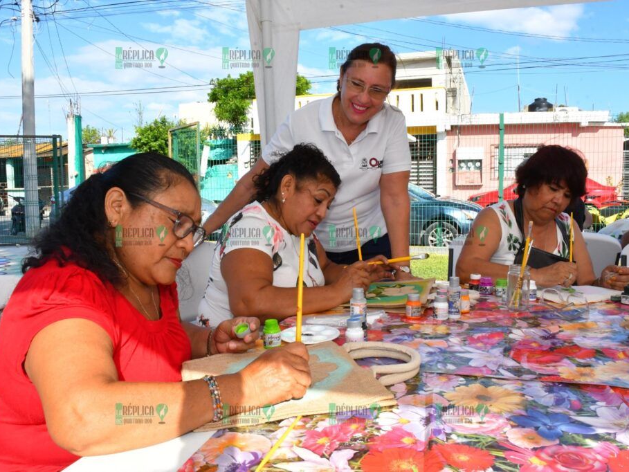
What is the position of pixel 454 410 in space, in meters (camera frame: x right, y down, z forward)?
(0.30, 0.37, 1.14)

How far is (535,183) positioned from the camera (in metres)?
2.83

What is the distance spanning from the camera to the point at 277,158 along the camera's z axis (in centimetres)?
282

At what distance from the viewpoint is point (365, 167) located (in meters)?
2.83

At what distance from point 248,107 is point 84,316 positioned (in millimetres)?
22679

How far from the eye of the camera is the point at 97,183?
1334 mm

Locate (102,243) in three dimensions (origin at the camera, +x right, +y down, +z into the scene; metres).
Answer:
(-0.52, 0.02, 1.29)

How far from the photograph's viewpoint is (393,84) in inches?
106

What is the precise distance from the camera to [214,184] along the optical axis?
12811 mm

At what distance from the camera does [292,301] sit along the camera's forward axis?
75.4 inches

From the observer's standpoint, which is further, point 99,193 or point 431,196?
point 431,196

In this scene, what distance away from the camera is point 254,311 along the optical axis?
1.90 m

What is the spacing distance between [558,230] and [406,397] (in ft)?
7.01

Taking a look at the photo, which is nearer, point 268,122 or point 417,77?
point 268,122

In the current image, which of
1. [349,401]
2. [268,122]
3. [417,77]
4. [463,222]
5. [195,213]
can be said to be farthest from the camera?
[417,77]

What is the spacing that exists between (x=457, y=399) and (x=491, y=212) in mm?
1885

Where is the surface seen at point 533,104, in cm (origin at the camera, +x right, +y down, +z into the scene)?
(782, -468, 1924)

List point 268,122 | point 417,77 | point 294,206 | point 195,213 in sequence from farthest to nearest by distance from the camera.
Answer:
1. point 417,77
2. point 268,122
3. point 294,206
4. point 195,213

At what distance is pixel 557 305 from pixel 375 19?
232cm

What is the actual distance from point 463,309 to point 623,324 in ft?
1.74

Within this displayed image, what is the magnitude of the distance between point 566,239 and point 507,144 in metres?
7.76

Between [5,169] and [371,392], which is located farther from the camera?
[5,169]

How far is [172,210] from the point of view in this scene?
1316mm
